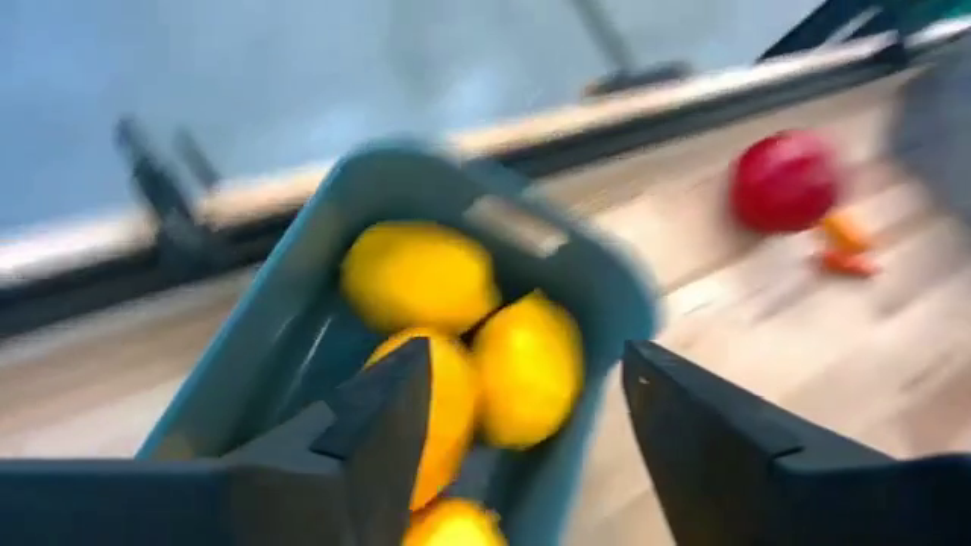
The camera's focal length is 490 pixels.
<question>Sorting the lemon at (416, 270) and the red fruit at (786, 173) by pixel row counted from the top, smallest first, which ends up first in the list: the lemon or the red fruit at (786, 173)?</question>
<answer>the red fruit</answer>
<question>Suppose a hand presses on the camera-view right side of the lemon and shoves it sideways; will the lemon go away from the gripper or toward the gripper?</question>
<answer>away from the gripper</answer>
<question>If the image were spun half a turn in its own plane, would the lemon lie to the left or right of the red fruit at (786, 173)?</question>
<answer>right</answer>
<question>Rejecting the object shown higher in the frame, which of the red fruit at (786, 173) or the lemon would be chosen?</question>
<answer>the lemon</answer>
